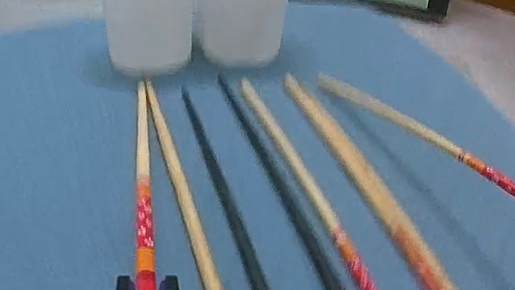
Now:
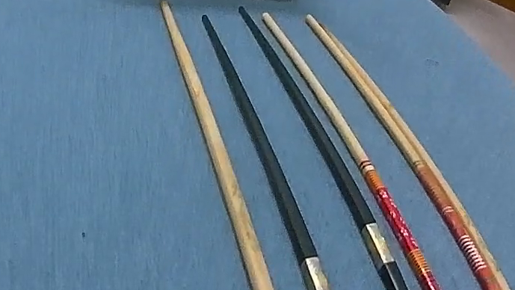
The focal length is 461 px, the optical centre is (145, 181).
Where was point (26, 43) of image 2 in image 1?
[17, 137]
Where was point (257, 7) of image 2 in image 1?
[235, 75]
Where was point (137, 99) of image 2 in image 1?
[121, 190]
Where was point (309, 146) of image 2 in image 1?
[284, 221]
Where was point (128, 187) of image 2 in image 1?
[113, 279]
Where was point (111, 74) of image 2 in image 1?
[96, 165]
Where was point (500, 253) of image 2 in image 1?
out of view
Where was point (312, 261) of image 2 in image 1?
out of view
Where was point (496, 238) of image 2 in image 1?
[474, 288]
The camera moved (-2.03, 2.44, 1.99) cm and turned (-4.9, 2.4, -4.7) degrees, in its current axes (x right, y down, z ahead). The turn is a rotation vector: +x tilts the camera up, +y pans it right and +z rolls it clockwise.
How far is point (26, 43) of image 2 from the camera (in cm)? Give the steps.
Same point in image 1: (17, 137)
Lens distortion: too large to triangulate
Estimated depth ≈ 28.1 cm
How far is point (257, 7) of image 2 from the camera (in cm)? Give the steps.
Same point in image 1: (235, 75)
Lens distortion: too large to triangulate
Estimated depth ≈ 32.8 cm
